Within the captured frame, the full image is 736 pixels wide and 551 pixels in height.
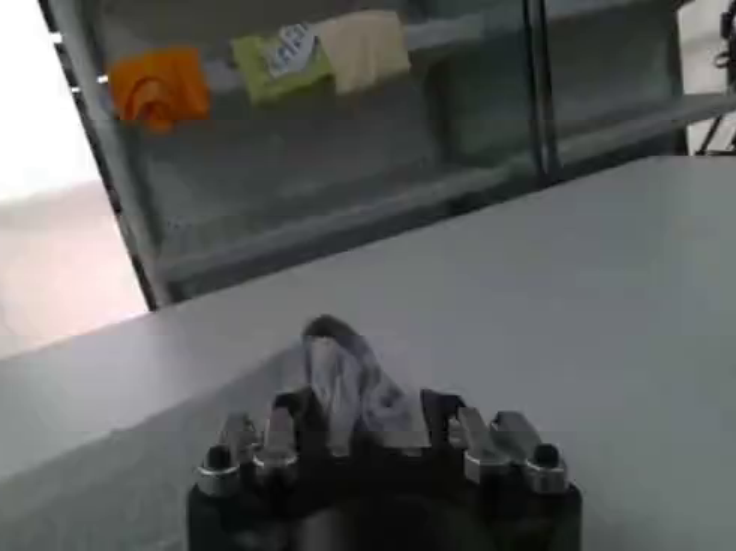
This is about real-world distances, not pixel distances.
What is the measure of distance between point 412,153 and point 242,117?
53.5 centimetres

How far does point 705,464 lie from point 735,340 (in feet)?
0.37

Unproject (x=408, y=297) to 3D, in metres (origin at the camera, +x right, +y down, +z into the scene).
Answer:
(0.036, 0.020, 0.453)

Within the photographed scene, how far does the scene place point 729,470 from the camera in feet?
0.68

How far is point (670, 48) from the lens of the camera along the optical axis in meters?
1.80

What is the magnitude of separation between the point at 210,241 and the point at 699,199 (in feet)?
3.16

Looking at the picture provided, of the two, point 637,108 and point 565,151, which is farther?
point 637,108

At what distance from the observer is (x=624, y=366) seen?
288mm

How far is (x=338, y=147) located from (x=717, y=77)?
1.58 m

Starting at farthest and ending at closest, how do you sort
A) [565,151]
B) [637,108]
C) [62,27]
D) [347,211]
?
[637,108], [565,151], [347,211], [62,27]

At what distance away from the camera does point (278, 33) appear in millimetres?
1047

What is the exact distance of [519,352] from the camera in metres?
0.33

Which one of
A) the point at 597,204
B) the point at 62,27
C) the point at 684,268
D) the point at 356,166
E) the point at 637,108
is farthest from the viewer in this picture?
the point at 637,108

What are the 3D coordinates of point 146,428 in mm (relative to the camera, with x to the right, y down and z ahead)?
(-140, 97, 301)

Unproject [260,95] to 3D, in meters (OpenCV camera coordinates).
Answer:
(-0.227, -0.378, 1.027)

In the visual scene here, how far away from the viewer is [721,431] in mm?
228

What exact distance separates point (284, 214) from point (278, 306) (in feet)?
2.64

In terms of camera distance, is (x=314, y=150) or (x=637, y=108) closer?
(x=314, y=150)

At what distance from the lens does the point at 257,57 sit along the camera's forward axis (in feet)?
3.38

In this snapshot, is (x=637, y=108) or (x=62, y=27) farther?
(x=637, y=108)

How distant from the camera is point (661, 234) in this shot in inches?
18.48

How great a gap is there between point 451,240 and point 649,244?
20.5 centimetres

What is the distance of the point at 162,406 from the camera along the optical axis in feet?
1.15
